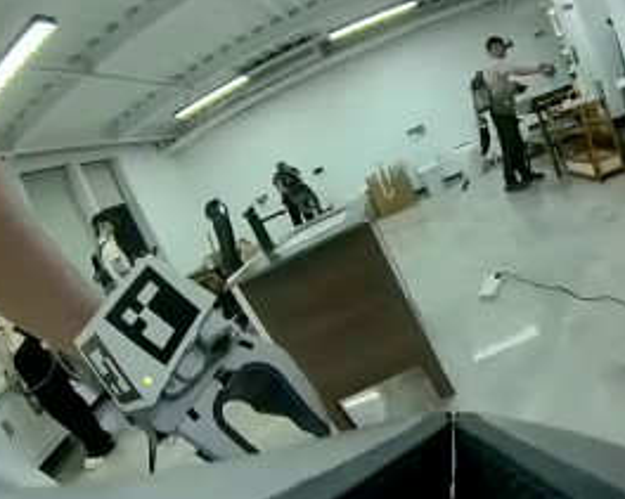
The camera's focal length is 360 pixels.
Prompt: What's the depth of point column 522, row 244 in this frame? Reply in plain English.
Response: 2.0 meters or so.

Prompt: What's the depth of point column 417, row 322 in this frame? Reply in plain English.
Response: 1.1 meters or so.

Prompt: What's the depth of point column 207, row 76 in this frame? Reply in plain English.
Response: 4.3 meters or so.

Prompt: What's the depth of point column 287, row 351 in this frame? Reply in plain English.
Response: 1.2 meters or so.

Prompt: What's the depth of point column 441, row 185 in this frame? Reply in plain English.
Response: 4.3 meters or so.

